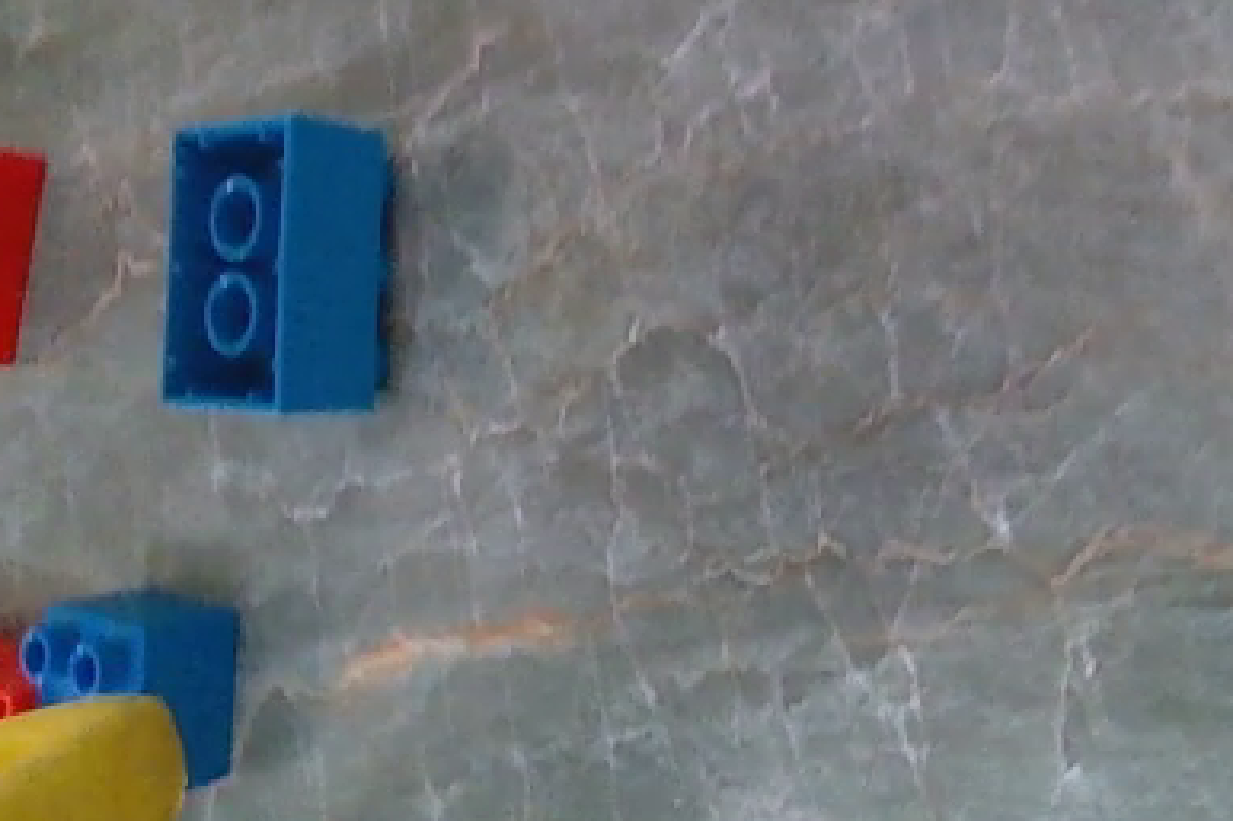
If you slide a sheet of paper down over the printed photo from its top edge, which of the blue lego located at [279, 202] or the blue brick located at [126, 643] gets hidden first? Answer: the blue lego
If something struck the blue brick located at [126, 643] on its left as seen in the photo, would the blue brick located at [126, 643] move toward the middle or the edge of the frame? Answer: the middle
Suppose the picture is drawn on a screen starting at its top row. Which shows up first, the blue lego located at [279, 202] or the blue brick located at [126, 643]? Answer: the blue lego
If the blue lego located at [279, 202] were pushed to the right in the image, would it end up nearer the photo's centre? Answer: yes
